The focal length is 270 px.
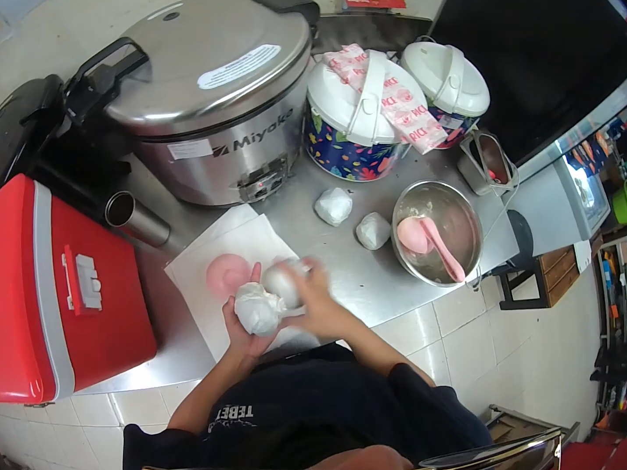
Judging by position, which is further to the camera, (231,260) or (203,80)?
(231,260)

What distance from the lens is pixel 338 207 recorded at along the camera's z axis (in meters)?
0.594

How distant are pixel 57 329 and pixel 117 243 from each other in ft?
0.909

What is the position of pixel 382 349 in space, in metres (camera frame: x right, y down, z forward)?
(0.106, 0.168, 0.369)

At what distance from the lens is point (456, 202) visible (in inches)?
22.78

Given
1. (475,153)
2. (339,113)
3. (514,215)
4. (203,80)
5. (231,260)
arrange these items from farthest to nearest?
(514,215), (475,153), (231,260), (339,113), (203,80)

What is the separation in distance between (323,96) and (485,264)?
60.7 centimetres

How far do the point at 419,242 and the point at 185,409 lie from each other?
0.562 m

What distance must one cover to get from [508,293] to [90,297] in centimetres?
184.8

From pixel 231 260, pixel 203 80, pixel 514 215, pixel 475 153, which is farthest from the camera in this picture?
pixel 514 215

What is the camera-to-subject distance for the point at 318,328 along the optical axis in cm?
38.5

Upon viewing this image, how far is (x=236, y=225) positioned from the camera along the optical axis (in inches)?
23.13

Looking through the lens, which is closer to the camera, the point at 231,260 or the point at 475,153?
the point at 231,260

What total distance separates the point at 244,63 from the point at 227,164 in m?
0.270

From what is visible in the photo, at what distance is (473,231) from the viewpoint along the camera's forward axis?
55.9cm

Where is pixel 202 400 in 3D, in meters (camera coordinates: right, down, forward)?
(-0.168, 0.258, 0.338)

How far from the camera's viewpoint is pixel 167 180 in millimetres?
501

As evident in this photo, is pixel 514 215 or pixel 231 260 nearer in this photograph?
pixel 231 260

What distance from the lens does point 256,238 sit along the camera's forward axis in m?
0.581

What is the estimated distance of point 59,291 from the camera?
0.231m

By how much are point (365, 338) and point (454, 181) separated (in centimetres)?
55.3

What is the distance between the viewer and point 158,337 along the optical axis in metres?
0.515

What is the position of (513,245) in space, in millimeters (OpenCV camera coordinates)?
(617, 23, 664)
